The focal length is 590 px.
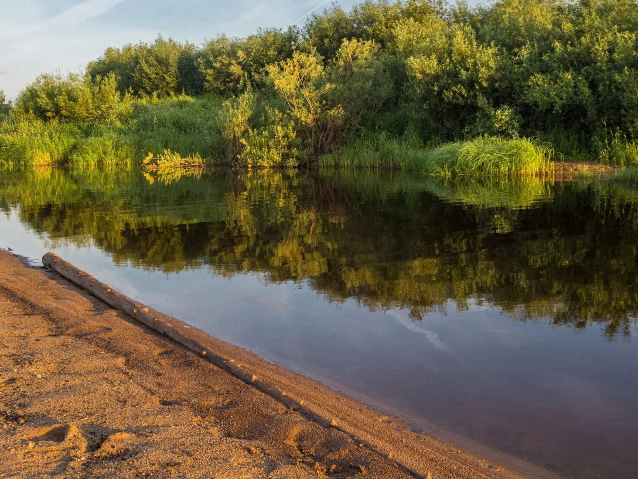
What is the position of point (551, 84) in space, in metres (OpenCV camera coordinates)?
(9.55, -6.38, 23.62)

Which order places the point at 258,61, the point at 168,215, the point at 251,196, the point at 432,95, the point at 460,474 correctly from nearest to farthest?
the point at 460,474 < the point at 168,215 < the point at 251,196 < the point at 432,95 < the point at 258,61

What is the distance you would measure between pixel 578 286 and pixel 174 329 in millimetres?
4963

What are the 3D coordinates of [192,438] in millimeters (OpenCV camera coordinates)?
(-733, 1143, 3493)

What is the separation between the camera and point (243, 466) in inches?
126

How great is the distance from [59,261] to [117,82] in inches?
1849

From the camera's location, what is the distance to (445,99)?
26074 millimetres

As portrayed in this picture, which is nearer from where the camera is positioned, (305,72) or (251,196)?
(251,196)

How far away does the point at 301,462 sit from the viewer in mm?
3363

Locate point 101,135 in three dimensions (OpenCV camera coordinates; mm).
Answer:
(-14130, -6798, 37703)

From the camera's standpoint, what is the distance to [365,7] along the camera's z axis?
3887 cm

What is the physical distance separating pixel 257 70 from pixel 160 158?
11150mm

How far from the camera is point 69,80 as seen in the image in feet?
132

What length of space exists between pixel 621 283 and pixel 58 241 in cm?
971

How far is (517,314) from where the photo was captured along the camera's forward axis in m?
6.45

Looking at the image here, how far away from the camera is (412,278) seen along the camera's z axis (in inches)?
315

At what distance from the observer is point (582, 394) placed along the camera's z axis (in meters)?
4.61

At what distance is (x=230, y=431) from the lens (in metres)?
3.71

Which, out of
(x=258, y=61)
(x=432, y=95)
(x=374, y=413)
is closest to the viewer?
(x=374, y=413)

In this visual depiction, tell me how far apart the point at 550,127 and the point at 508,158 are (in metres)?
4.51

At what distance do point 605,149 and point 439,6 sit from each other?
19.3 m

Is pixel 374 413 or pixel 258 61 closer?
pixel 374 413
